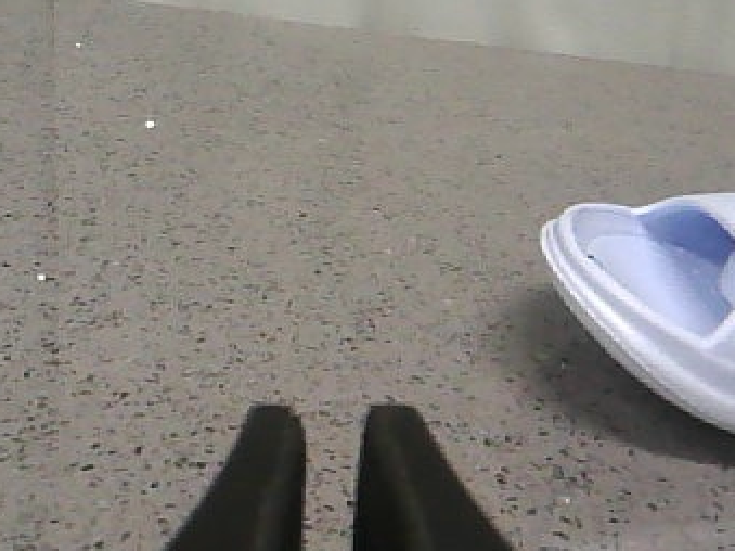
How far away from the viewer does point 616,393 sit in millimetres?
309

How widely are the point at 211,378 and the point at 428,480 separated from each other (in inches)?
7.74

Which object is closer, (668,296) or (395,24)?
(668,296)

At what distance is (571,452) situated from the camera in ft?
0.924

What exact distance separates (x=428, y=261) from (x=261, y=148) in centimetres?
10.5

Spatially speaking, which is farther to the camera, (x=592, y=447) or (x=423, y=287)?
(x=423, y=287)

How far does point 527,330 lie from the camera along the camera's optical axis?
1.097 ft

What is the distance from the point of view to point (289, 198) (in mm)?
394

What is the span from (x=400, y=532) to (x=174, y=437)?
0.601 feet

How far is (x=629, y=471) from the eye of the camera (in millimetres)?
279

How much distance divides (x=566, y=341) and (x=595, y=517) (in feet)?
0.260

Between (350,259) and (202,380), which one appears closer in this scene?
(202,380)

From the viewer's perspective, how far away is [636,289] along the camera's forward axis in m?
0.302

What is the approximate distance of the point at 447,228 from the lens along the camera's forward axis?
39.1cm

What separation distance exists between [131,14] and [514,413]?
37.4 centimetres

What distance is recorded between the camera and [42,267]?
1.067ft

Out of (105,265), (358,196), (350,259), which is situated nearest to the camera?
(105,265)

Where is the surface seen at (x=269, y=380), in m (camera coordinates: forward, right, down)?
(0.290, -0.026, 0.028)

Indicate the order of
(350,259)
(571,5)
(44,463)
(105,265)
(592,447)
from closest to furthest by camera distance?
(44,463)
(592,447)
(105,265)
(350,259)
(571,5)

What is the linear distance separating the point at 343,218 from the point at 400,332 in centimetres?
7.6

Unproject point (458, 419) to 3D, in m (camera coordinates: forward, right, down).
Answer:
(0.287, 0.024, 0.038)

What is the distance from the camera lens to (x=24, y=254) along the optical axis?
0.332 m

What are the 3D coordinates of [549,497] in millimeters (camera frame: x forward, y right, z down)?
(265, 44, 53)
